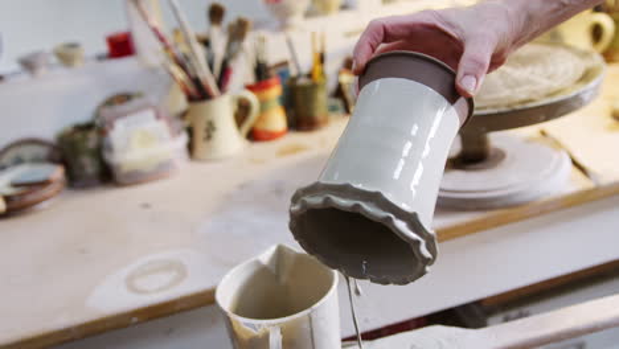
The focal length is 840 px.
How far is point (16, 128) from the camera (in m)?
1.236
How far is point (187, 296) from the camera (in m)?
0.931
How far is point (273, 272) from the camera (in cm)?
82.6
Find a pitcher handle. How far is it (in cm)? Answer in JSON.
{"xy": [251, 110], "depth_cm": 125.9}
